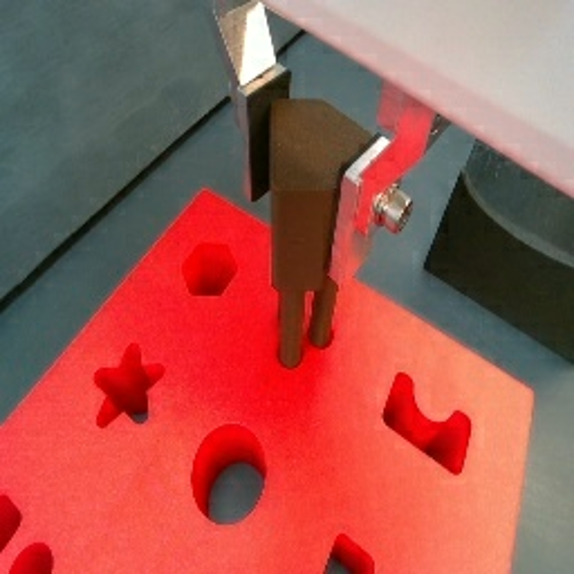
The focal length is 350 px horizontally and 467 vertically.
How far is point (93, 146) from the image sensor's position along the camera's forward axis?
302 millimetres

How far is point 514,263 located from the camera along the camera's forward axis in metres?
0.236

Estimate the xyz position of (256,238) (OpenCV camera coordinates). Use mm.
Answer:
(-16, -25, 233)

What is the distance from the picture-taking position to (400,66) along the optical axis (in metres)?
0.068

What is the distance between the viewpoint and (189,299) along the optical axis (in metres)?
0.211

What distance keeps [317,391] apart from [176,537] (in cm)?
8.4

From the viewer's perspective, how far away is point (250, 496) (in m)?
0.203

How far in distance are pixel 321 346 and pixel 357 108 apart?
0.879 feet

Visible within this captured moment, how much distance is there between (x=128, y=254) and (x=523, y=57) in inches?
11.24

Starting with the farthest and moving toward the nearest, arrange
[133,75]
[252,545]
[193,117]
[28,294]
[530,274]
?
[193,117] > [133,75] > [28,294] > [530,274] > [252,545]

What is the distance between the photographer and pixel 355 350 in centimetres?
19.6

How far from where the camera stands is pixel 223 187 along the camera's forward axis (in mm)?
327

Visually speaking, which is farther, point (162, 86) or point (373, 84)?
point (373, 84)

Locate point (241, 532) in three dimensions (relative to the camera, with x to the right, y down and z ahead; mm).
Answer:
(-17, 81, 154)

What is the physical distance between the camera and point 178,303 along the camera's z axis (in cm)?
20.9

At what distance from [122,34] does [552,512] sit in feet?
1.388

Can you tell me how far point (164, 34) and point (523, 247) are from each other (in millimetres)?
339

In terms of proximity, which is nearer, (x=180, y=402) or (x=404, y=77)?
(x=404, y=77)

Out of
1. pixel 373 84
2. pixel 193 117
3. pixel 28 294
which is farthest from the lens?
pixel 373 84

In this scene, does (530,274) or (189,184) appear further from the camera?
(189,184)

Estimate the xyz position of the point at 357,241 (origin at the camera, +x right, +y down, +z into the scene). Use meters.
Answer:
(0.027, -0.013, 0.123)

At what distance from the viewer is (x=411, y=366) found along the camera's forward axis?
0.192 metres

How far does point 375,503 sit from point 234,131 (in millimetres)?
300
